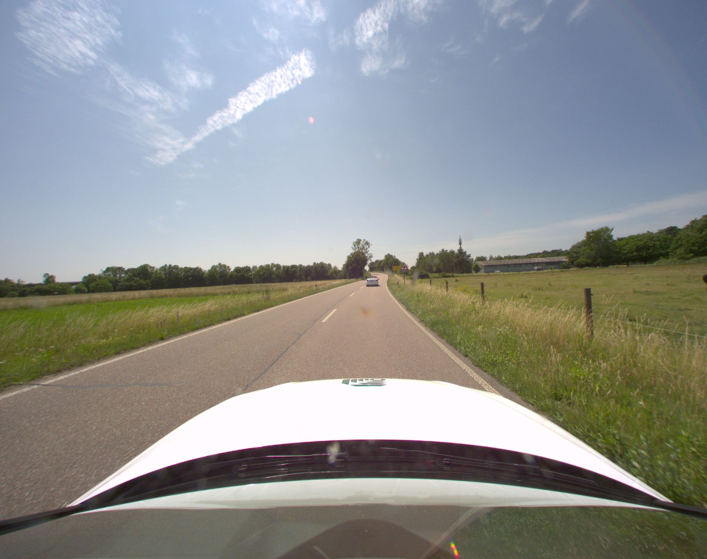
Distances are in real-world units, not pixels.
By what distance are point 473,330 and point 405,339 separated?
162cm

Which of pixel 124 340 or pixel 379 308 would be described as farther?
pixel 379 308

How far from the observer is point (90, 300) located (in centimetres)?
3403

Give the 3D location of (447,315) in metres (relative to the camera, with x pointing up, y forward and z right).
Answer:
(-1.10, 8.30, 2.95)

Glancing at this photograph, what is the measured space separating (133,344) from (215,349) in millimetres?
1977

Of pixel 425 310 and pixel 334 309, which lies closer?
pixel 425 310

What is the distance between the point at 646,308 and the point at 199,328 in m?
18.8

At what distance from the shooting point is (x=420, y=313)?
33.0 feet

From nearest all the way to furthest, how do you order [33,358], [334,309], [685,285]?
1. [33,358]
2. [334,309]
3. [685,285]

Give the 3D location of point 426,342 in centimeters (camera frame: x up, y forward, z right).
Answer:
(-146, 630, 174)

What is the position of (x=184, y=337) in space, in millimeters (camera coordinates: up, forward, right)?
(-1506, 7245, -4463)

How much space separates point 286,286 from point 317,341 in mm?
48536

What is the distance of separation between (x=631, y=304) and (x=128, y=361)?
20553 millimetres

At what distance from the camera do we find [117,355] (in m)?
5.63

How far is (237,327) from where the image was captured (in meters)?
8.50

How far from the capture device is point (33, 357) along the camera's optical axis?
5.31 metres

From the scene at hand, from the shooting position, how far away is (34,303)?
37.2 meters

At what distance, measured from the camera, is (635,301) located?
1474cm

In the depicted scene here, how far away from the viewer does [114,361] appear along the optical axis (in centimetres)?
508

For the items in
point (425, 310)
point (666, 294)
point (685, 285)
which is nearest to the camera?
point (425, 310)

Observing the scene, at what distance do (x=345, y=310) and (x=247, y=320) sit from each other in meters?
4.26

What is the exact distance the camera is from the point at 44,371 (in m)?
4.55

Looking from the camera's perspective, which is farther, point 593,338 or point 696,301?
point 696,301
